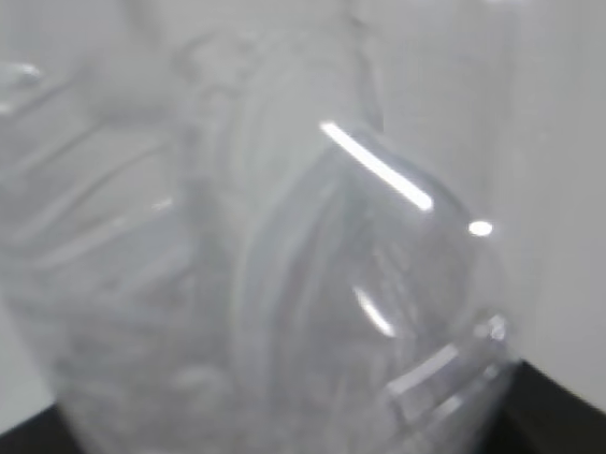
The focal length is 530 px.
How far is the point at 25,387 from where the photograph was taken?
0.981 ft

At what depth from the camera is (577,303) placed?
31.2 centimetres

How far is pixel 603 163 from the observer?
0.33 m

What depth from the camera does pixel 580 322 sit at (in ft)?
1.01

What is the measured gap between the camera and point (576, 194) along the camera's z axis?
33.1 cm

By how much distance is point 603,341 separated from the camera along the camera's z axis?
305 millimetres

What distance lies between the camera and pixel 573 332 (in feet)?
1.01

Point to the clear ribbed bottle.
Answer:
[271, 286]
